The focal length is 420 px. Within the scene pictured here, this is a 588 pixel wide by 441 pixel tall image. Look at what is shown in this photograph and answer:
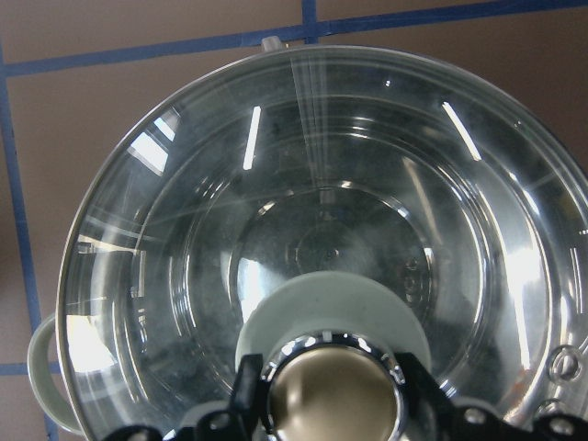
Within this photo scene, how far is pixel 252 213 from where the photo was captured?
267 mm

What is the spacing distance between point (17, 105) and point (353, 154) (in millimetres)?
265

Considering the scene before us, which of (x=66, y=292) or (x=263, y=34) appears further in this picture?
(x=263, y=34)

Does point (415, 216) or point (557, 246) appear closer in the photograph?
point (557, 246)

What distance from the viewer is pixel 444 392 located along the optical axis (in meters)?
0.120

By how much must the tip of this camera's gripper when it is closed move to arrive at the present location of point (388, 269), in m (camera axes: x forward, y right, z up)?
(0.115, 0.046, 0.026)

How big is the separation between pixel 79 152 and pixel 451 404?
314mm

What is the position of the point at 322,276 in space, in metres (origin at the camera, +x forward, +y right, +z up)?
(0.158, 0.008, -0.022)

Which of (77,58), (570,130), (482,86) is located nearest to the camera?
(482,86)

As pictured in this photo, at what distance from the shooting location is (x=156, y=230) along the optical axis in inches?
8.76

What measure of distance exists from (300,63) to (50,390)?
7.86 inches

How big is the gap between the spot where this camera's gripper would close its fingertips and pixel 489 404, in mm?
103

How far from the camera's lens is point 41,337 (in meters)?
0.206

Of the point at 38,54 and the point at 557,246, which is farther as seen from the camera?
the point at 38,54

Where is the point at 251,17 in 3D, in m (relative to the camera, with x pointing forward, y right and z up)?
(0.305, -0.035, 0.144)

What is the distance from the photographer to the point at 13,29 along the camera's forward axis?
0.321m

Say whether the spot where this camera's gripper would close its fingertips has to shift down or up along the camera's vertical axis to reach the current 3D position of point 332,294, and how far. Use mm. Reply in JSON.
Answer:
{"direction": "up", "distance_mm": 32}

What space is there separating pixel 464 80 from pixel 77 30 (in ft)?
0.936

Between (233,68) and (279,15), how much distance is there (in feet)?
0.484

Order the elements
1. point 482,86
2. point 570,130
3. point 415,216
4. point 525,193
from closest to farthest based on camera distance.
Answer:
point 482,86, point 525,193, point 415,216, point 570,130

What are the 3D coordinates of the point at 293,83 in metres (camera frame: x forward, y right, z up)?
(0.198, -0.003, 0.063)

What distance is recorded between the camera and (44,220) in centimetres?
33.2

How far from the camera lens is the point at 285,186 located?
0.263 m

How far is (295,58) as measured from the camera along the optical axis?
0.185 meters

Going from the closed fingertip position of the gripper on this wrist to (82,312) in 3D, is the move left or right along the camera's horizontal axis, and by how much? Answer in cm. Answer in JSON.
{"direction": "left", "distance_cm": 11.0}

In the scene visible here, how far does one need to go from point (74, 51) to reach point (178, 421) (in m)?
0.272

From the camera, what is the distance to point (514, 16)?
29.1 cm
